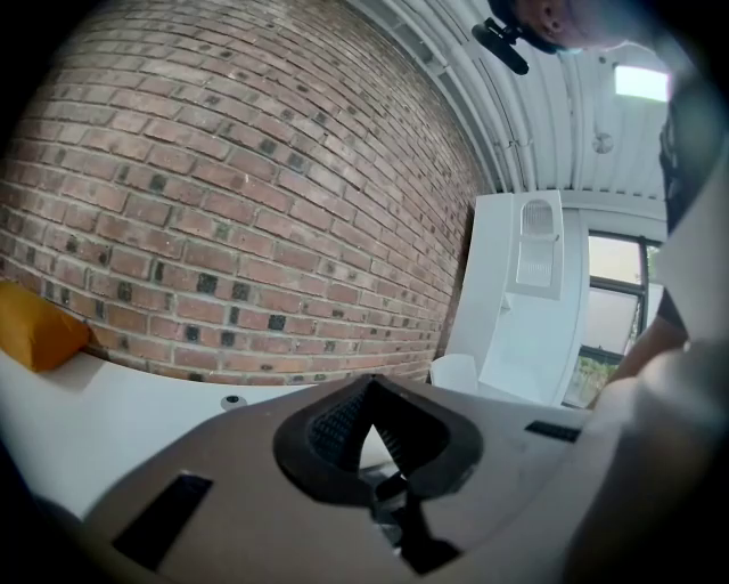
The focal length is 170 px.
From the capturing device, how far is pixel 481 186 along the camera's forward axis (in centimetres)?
123.8

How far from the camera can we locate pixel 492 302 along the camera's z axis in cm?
82.3

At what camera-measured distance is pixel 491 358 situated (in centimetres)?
128.8

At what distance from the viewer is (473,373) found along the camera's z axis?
0.711 m

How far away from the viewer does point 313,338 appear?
1.570 ft

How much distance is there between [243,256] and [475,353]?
1084 millimetres

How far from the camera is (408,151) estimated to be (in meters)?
0.603

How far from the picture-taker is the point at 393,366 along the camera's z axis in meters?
0.752

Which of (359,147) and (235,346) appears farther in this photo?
(359,147)

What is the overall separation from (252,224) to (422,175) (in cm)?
72.4

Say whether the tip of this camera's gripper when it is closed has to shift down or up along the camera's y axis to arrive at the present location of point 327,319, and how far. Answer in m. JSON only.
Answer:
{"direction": "down", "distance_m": 0.033}

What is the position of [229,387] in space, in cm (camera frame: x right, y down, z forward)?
(-32.8, 23.1, 31.4)

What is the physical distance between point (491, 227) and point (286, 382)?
1.297m

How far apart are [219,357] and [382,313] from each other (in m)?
0.528

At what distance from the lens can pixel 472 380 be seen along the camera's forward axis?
2.266 ft

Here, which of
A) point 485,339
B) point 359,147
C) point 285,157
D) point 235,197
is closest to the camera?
point 235,197

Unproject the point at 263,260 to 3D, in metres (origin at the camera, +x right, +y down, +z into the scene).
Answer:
(-0.241, -0.071, 0.364)

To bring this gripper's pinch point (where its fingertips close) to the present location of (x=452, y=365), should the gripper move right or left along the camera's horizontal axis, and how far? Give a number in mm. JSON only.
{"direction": "right", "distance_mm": 336}

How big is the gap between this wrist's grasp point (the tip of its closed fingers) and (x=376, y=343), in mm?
564

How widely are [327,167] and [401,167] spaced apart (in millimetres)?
339

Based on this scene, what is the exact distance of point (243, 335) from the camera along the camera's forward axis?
355mm

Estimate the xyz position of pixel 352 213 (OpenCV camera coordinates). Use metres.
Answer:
(-0.043, -0.234, 0.494)

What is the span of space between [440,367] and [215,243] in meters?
0.736

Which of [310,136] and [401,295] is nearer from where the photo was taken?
[310,136]

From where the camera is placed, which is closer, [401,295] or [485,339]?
[401,295]

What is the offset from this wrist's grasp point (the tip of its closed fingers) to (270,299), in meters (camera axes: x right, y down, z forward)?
(-0.243, -0.032, 0.278)

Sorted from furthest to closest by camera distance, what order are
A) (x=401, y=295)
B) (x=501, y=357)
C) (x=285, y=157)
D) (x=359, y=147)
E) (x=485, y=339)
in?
(x=501, y=357) > (x=485, y=339) > (x=401, y=295) > (x=359, y=147) > (x=285, y=157)
